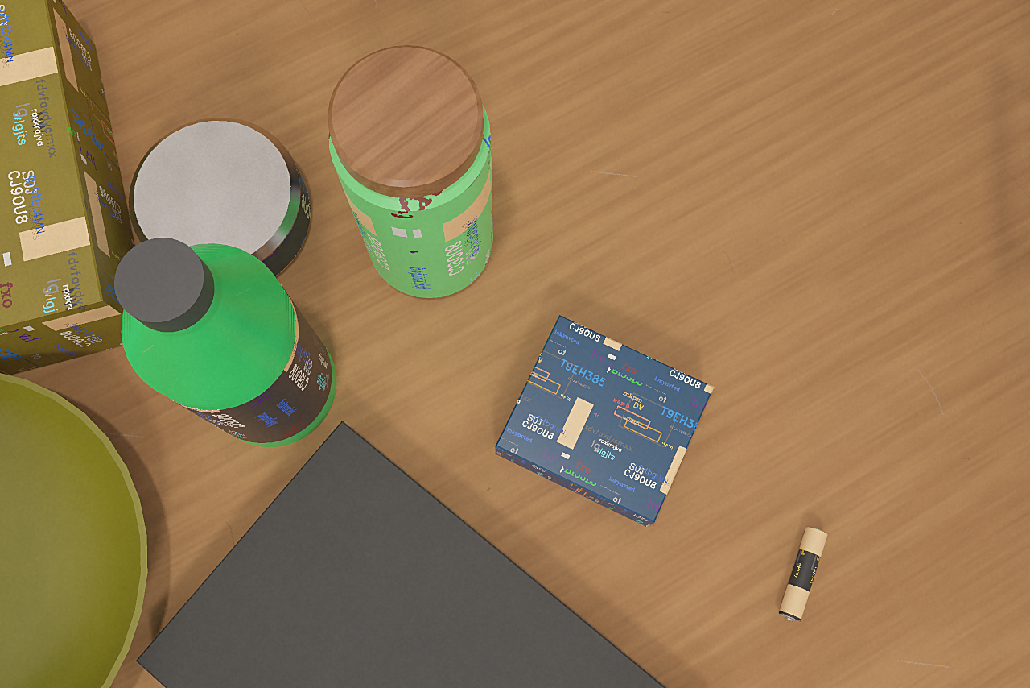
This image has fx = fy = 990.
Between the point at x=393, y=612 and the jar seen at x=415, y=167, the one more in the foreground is the jar seen at x=415, y=167.
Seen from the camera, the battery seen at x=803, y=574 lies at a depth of 0.469 meters.
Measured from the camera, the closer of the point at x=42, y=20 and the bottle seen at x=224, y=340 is the bottle seen at x=224, y=340.
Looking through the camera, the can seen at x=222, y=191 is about 0.487 meters away.
